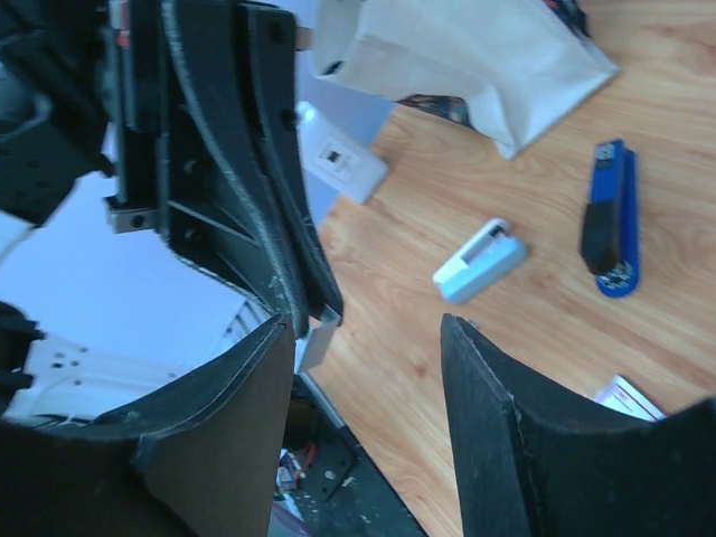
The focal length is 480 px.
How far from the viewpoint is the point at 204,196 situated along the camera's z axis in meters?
0.200

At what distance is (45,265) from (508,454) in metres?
0.777

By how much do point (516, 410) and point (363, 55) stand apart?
47.7 cm

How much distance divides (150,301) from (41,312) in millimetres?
150

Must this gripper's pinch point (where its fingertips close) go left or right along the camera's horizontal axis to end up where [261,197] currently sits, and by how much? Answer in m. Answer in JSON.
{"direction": "left", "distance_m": 0.031}

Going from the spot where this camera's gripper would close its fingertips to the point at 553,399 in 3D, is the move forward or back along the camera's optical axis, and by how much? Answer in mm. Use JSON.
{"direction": "back", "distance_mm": 71}

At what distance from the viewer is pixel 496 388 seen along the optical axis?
0.084 meters

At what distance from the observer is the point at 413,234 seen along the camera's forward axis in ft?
2.126

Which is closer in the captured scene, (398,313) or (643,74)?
(643,74)

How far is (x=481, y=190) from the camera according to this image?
594mm

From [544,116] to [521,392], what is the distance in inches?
21.52

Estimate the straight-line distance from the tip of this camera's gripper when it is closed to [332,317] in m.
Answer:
0.025

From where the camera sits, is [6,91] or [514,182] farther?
[514,182]

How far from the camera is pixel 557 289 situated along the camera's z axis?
475mm

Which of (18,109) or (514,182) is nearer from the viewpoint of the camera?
(18,109)

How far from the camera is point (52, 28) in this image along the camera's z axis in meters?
0.213

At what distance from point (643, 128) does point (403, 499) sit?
1.497 ft

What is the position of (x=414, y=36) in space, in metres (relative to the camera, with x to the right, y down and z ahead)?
(0.058, -0.239, 0.490)

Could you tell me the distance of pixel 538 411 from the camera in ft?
0.232

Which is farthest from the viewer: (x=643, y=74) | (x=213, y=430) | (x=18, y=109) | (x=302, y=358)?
(x=643, y=74)

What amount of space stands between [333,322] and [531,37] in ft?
1.503

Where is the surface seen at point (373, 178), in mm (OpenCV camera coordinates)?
(24, -136, 728)

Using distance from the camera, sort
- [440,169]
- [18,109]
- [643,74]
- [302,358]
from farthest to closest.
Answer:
[440,169]
[643,74]
[18,109]
[302,358]

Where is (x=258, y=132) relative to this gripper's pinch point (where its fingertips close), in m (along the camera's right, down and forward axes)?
(-0.034, -0.069, 0.033)

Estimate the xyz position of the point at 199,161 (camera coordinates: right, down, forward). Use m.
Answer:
(-0.064, -0.043, 0.194)

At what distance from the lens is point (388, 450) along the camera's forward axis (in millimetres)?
544

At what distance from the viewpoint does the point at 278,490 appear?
62.5 centimetres
